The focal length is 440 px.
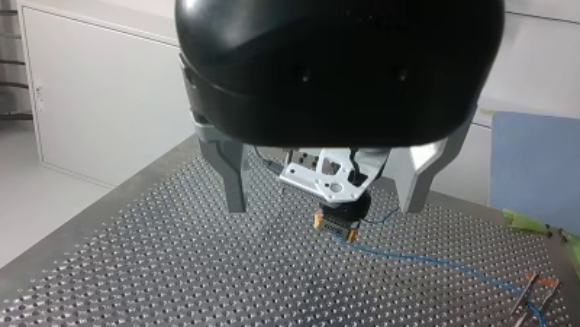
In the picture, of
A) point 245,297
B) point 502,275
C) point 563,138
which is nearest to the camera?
point 245,297

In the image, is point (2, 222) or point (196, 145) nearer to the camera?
point (196, 145)

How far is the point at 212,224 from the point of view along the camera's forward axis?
72.8 centimetres

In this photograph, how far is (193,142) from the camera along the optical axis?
970 mm

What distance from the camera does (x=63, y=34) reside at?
5.379 ft

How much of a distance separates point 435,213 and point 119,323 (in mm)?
618

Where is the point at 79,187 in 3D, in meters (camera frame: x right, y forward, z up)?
(-0.936, 1.965, -0.107)

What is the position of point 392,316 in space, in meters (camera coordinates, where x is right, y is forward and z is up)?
(0.144, 0.614, -0.215)

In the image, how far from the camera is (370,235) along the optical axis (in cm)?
77.9

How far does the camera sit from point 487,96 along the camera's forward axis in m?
1.390

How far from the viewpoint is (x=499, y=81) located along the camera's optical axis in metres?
1.362

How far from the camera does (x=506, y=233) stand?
861 millimetres

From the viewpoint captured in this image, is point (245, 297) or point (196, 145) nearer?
point (245, 297)

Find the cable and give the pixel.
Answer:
[429,261]

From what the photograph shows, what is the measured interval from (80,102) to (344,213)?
4.883 ft

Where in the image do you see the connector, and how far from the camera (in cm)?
[335, 226], 64.7 cm

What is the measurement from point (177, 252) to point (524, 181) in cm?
85.5

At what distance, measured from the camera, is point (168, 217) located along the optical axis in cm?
72.6

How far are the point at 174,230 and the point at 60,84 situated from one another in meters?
1.341
